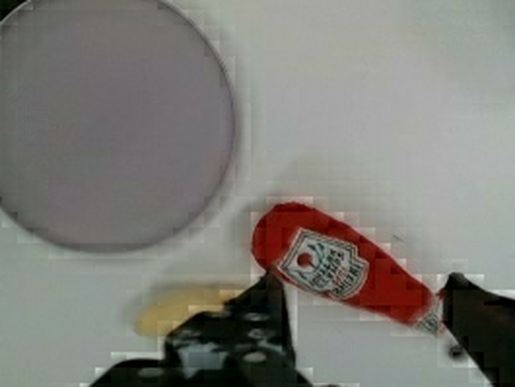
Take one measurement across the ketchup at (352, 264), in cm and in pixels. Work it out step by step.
True size ≈ 6.2 cm
Opposite edges: (335, 299), (366, 237)
Size in pixels = √((366 - 335)² + (299 - 237)²) = 69 px
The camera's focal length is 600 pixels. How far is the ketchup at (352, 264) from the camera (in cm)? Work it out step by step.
Depth = focal length × true size / size in pixels = 600 × 6.2 / 69 = 53.9 cm
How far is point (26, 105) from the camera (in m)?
0.480
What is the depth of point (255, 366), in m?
0.107
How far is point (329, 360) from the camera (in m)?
0.562
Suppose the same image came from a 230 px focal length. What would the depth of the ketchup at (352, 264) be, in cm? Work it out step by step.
Depth = focal length × true size / size in pixels = 230 × 6.2 / 69 = 20.7 cm
